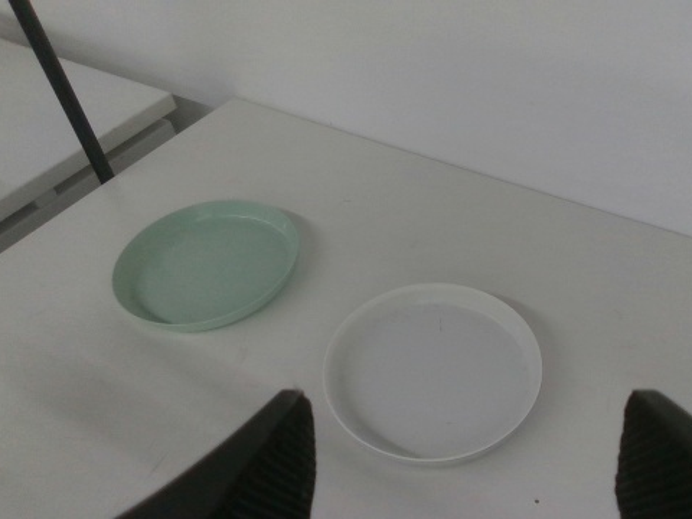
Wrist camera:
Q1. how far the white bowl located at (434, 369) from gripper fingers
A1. Close to 44.6 cm.

